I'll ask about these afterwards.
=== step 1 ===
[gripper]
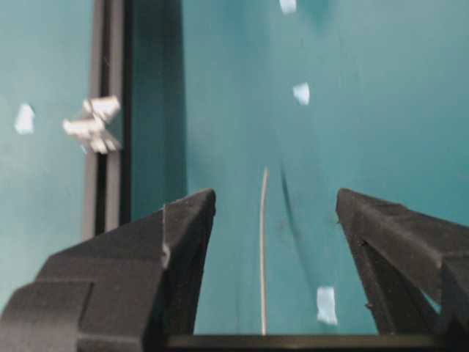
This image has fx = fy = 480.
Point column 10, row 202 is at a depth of 29.4 cm.
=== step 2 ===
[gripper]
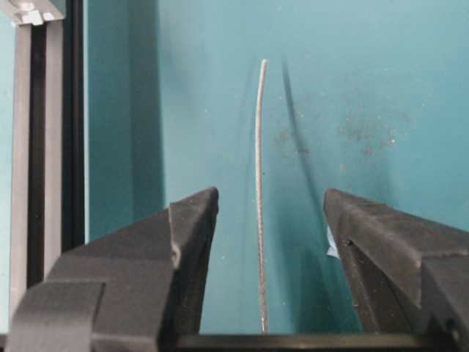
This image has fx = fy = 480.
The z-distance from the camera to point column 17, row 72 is 18.3 cm.
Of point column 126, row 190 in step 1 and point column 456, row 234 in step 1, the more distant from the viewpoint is point column 126, row 190 in step 1.
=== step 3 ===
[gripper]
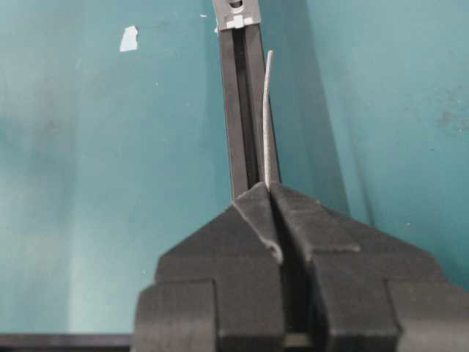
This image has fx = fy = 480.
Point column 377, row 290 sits 7.8 cm from the camera.
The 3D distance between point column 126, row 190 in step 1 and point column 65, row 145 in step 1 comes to 7.1 cm.
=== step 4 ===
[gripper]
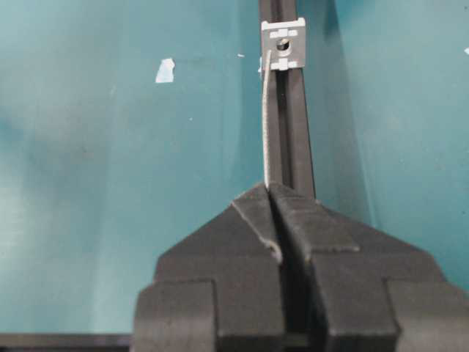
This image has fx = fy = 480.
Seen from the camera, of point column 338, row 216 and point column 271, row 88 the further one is point column 271, row 88.
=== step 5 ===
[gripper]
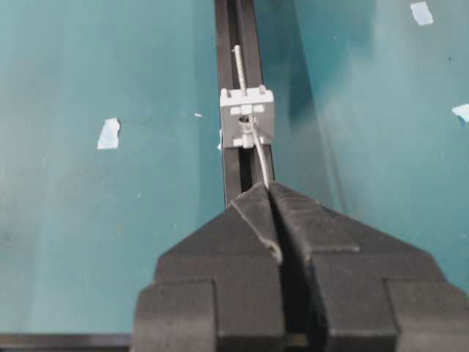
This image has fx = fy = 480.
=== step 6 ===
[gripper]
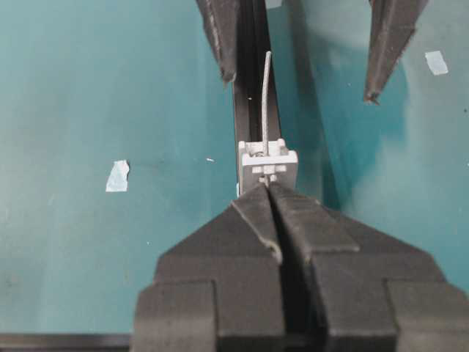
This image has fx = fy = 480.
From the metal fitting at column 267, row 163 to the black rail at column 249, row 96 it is 5.4 cm.
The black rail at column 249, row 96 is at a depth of 21.8 cm.
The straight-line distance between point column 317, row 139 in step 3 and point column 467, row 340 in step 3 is 17.3 cm.
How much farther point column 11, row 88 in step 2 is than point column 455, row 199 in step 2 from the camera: 2.9 cm.
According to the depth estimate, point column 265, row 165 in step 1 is 28.2 cm from the camera.
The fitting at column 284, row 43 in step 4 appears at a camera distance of 21.7 cm.
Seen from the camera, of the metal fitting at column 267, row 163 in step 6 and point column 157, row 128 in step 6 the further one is point column 157, row 128 in step 6.
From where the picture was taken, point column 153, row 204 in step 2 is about 20.8 cm away.
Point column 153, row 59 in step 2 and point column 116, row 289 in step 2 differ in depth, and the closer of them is point column 116, row 289 in step 2.
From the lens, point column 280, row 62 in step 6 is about 27.9 cm away.
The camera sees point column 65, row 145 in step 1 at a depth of 30.1 cm.
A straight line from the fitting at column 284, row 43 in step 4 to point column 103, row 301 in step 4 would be 14.6 cm long.
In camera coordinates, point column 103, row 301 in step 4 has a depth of 22.4 cm.
